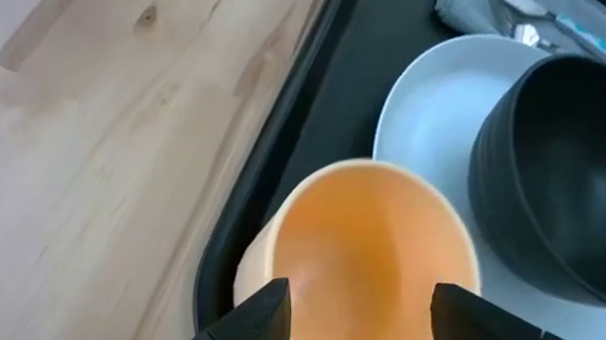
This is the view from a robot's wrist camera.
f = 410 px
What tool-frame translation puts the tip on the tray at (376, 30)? 27mm to the right, 88mm up and 232mm forward.
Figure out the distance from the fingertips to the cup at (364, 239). approx 101mm
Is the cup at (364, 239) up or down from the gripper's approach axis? Down.
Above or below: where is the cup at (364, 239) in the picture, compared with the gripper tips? Above.
